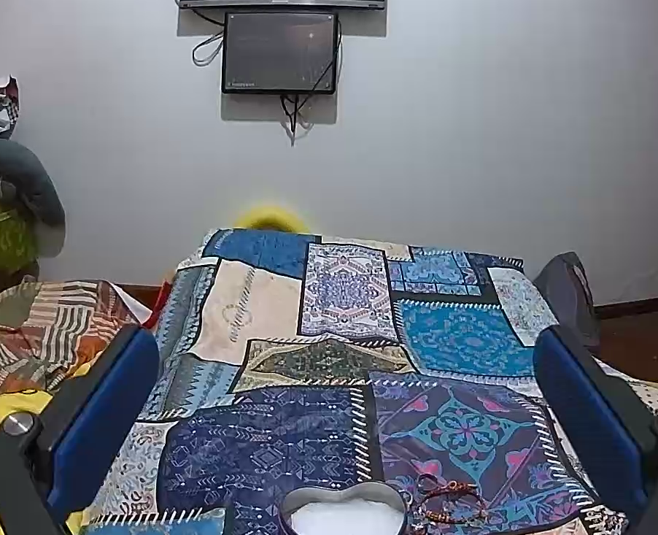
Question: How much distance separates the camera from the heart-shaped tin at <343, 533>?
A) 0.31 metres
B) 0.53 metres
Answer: A)

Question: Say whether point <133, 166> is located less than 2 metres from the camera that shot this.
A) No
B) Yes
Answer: B)

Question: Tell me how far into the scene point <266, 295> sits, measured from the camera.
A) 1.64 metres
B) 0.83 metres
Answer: B)

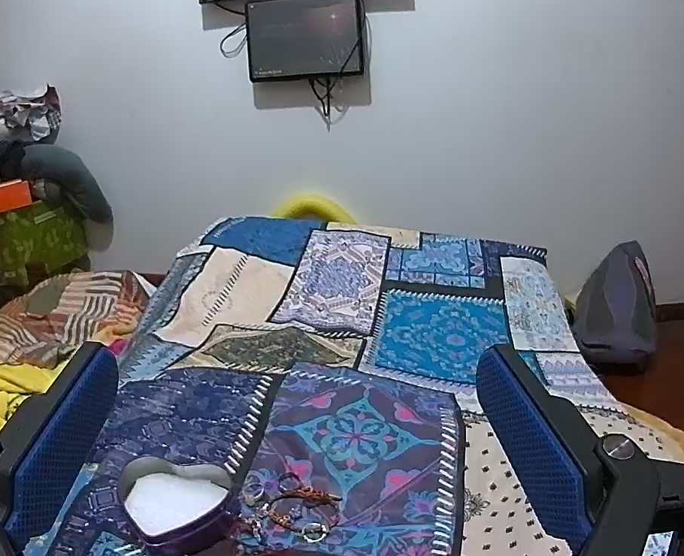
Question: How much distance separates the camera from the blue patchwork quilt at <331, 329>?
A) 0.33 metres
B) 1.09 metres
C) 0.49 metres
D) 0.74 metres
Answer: D)

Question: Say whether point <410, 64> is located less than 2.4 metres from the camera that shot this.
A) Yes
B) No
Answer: A)

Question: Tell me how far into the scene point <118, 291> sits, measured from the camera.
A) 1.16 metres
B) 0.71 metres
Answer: A)

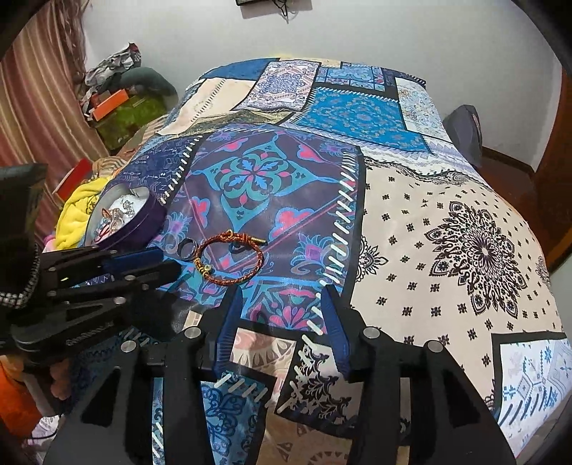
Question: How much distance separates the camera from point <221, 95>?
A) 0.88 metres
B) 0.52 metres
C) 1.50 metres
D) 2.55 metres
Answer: B)

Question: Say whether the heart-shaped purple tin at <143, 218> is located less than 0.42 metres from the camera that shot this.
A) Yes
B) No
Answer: A)

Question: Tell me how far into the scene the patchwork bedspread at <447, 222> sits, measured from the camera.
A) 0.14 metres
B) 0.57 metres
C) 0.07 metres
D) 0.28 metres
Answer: A)

